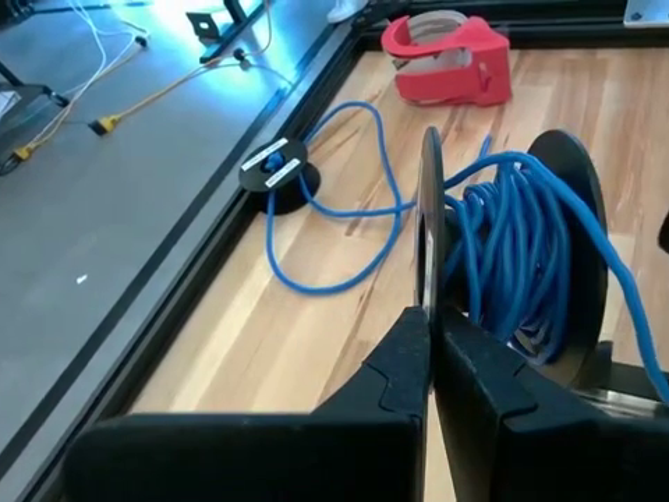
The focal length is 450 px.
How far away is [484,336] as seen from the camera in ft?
0.273

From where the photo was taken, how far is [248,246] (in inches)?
16.44

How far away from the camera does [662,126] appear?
341 mm

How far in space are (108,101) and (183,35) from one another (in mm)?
724

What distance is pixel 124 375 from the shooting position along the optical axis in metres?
0.352

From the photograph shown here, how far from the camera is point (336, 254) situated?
377 mm

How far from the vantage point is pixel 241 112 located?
2.342 metres

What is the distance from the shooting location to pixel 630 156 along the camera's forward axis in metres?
0.334

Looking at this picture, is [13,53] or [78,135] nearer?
[78,135]

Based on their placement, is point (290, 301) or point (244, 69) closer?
point (290, 301)

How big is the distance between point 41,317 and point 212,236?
5.772 ft

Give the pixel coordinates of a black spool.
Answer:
(584,262)

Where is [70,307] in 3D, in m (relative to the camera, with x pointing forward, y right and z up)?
(1.814, -0.997, -0.216)

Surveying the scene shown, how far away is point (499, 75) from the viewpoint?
0.395 meters

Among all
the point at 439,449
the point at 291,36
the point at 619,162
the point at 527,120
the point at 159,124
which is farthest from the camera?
the point at 291,36

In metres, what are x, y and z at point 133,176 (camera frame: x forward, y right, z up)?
(2.271, -0.959, 0.357)

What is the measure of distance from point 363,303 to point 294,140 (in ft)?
0.600

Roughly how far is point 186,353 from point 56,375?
5.024 ft
